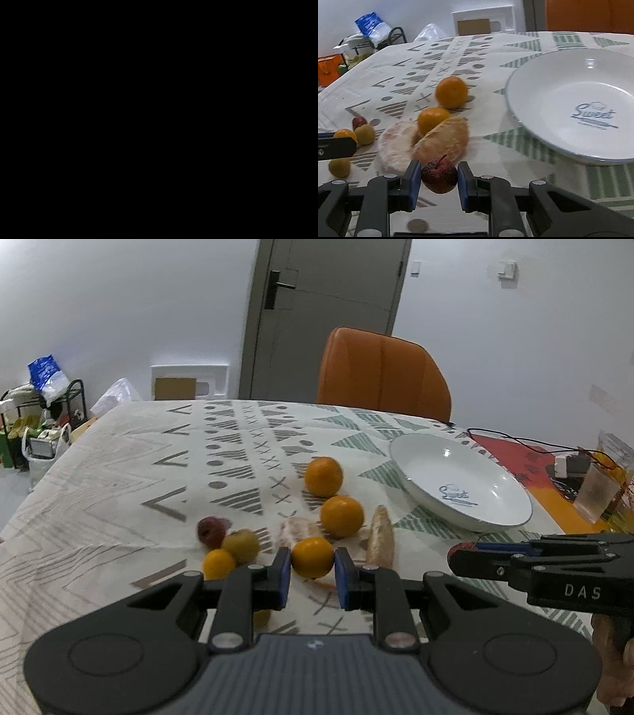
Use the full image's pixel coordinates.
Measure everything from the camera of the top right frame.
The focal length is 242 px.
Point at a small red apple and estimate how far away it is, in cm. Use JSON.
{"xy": [439, 175], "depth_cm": 12.4}
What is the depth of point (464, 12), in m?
1.648
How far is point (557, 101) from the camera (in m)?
0.261
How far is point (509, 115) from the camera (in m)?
0.270
